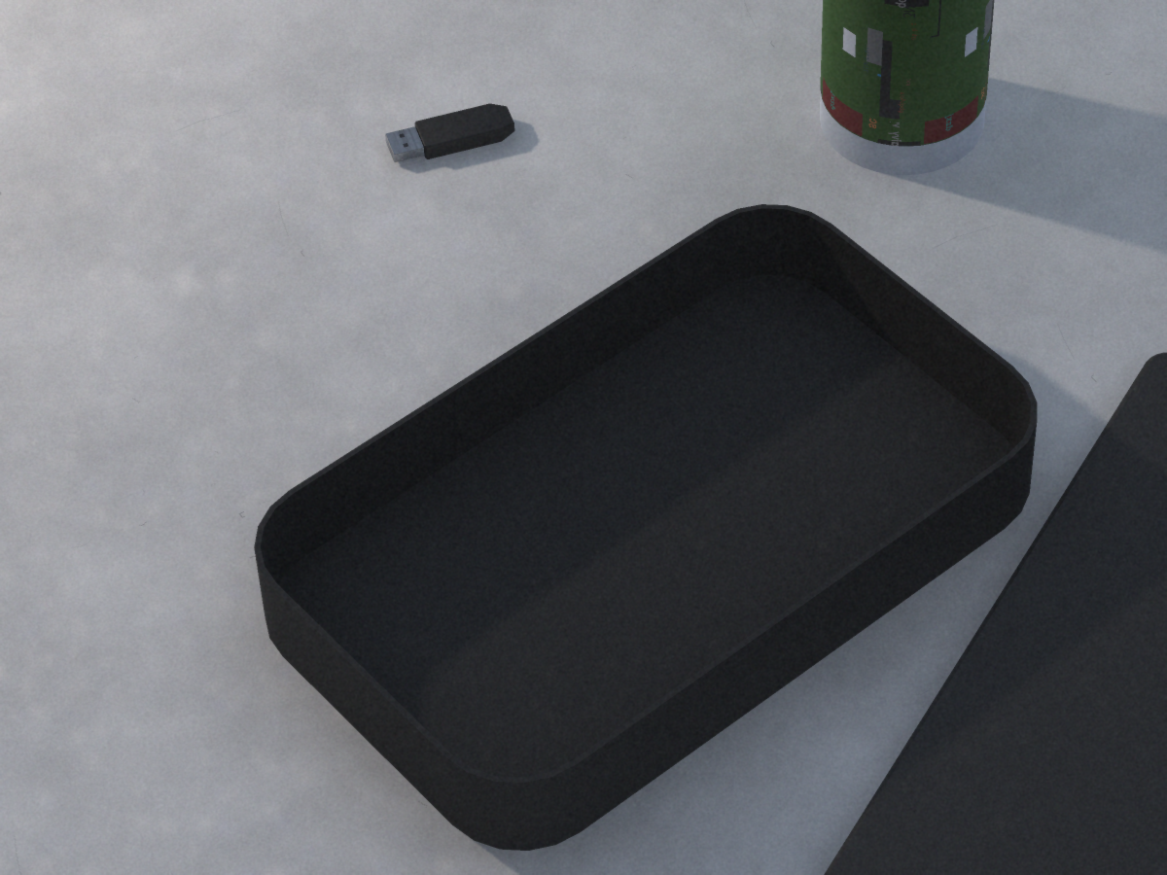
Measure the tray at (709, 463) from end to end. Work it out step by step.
Real size ≈ 25.2 cm
Edge pixels: (349, 722), (933, 304)
Apparent size = √((933 − 349)² + (722 − 304)²) = 718 px
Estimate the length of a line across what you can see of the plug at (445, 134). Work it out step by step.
Real size ≈ 4.8 cm
Edge pixels: (388, 148), (511, 118)
Apparent size = √((511 − 388)² + (148 − 118)²) = 127 px
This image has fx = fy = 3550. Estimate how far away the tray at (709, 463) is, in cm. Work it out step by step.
Distance = focal length × real size ÷ apparent size = 3550 × 25.2 ÷ 718 = 124.6 cm
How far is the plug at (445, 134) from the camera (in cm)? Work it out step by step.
Distance = focal length × real size ÷ apparent size = 3550 × 4.8 ÷ 127 = 134.2 cm
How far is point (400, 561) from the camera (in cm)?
120.4
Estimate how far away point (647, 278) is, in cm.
124.7
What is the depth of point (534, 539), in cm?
120.9
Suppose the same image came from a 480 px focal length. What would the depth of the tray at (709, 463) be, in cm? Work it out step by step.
Distance = focal length × real size ÷ apparent size = 480 × 25.2 ÷ 718 = 16.8 cm
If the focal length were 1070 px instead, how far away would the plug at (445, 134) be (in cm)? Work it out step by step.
Distance = focal length × real size ÷ apparent size = 1070 × 4.8 ÷ 127 = 40.4 cm
